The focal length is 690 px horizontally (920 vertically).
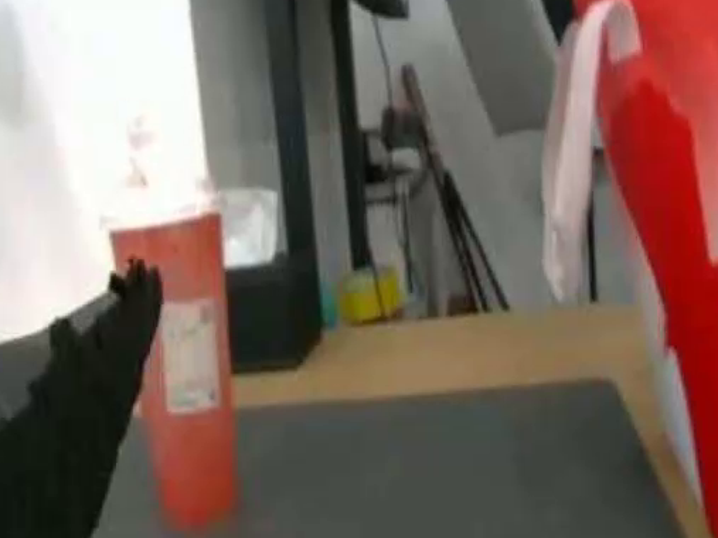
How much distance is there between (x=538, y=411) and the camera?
606mm

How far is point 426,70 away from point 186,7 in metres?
2.077

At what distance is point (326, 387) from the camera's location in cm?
75.1

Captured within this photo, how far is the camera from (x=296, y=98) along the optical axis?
1096 mm

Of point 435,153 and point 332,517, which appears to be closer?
point 332,517

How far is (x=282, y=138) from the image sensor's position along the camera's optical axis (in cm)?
110.5

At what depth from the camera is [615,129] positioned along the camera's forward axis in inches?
14.91

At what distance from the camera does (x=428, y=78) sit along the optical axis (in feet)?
9.678

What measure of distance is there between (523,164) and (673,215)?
2.655 meters

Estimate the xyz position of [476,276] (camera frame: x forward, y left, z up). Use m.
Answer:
(2.844, -0.491, -0.025)

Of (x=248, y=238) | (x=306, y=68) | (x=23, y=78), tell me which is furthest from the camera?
(x=306, y=68)

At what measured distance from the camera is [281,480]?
1.839ft

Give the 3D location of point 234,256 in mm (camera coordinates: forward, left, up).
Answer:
(873, 155, 11)

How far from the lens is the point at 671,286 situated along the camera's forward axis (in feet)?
1.123

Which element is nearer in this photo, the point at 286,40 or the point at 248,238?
the point at 248,238

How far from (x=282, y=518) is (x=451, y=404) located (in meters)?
0.212

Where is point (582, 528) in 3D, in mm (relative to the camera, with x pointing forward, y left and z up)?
(436, -145, -127)

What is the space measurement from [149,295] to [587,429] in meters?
0.509

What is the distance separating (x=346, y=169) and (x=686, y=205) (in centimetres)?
130.8

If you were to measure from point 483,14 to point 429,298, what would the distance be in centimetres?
106.4

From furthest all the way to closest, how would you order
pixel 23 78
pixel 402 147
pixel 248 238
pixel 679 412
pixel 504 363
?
pixel 402 147, pixel 23 78, pixel 248 238, pixel 504 363, pixel 679 412

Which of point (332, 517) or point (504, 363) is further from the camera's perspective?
point (504, 363)

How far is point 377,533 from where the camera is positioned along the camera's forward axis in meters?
0.468
